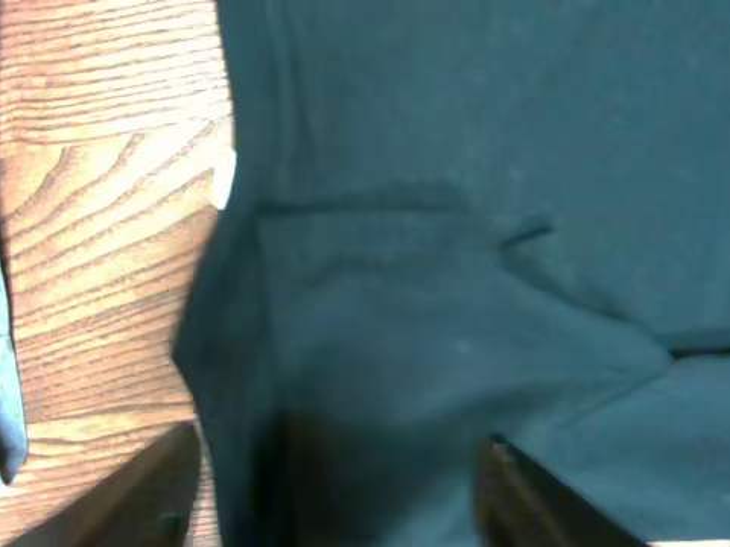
What distance is the point at (320, 49) from the camera at? Tell me briefly. -> 214 millimeters, roughly.
Depth reading at the point at (272, 251)? Tell me briefly. -> It's roughly 222 millimeters from the lens.
Estimate the real-world distance between the point at (61, 333) and the point at (218, 257). Tell me briefly. -> Looks like 81 millimeters.
distance from camera to the point at (642, 53)? Tell me briefly. -> About 226 millimeters.
How much distance separates the camera from the point at (218, 257)? Tell me briefly. -> The camera is 221 millimeters from the point at (218, 257).
